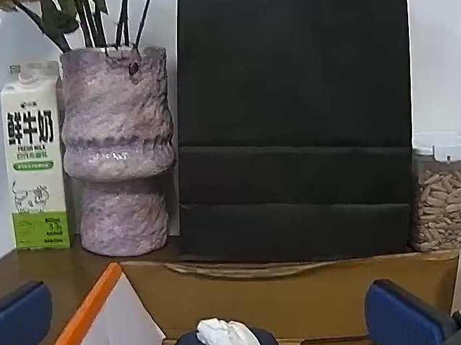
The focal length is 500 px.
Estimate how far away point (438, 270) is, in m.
0.34
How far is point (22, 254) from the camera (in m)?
0.59
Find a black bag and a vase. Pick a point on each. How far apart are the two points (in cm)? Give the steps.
Black bag: pixel (292, 61), depth ≈ 52.2 cm
Vase: pixel (115, 121), depth ≈ 54.0 cm
Offset in the image plane ≈ 20.3 cm
Depth offset = 54.0 - 52.2 = 1.8 cm
Total distance = sqrt(offset in the image plane^2 + depth offset^2) = sqrt(20.3^2 + 1.8^2) = 20.4 cm
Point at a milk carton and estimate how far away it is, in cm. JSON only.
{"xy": [28, 106], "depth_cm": 58.1}
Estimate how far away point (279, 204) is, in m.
0.54
